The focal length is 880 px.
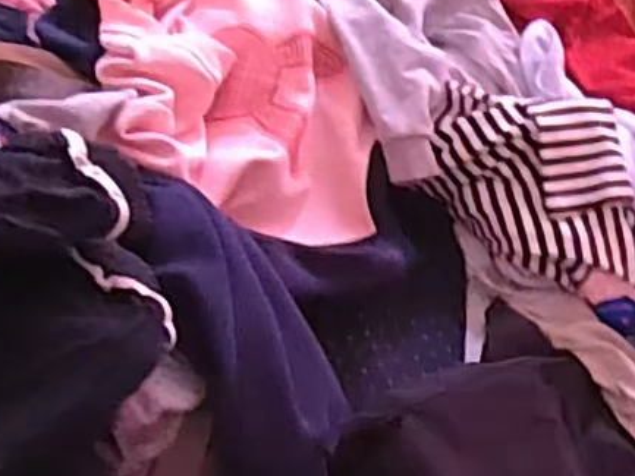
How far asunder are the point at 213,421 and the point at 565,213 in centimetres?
38.1

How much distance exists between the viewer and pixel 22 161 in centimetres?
58.4

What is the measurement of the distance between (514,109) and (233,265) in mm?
336

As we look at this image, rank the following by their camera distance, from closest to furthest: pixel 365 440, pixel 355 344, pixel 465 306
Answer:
1. pixel 365 440
2. pixel 355 344
3. pixel 465 306

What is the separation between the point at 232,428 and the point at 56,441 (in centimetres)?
15.8

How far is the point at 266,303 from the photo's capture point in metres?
0.679

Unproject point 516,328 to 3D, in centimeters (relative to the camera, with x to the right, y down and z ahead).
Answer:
(18.8, 8.5, 82.3)

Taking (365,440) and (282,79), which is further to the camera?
(282,79)

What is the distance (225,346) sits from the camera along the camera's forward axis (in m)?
0.663

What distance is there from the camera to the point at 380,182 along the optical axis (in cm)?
85.0

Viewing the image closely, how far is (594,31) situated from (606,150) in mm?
299

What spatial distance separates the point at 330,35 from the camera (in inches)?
34.63

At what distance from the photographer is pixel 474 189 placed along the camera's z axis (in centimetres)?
86.7

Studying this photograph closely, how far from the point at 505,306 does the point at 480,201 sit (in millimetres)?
108

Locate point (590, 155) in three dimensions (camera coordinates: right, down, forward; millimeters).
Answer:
(269, -80, 840)

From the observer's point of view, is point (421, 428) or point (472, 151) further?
point (472, 151)

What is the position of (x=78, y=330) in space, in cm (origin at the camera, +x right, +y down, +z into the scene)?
(-14.0, 5.3, 55.3)

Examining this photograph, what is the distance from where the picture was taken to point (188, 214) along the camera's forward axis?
69.3 centimetres

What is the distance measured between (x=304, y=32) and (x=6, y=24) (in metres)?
0.388

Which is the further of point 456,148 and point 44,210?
point 456,148

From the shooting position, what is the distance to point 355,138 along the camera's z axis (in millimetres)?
864

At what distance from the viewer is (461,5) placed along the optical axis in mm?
1026

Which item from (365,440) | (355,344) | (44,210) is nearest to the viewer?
(44,210)
